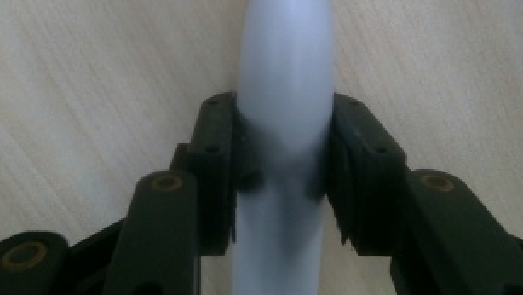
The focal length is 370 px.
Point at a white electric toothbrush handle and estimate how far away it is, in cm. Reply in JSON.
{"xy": [285, 63], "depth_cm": 8.1}
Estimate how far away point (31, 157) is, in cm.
11.7
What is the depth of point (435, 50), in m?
0.106
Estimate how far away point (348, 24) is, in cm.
10.5
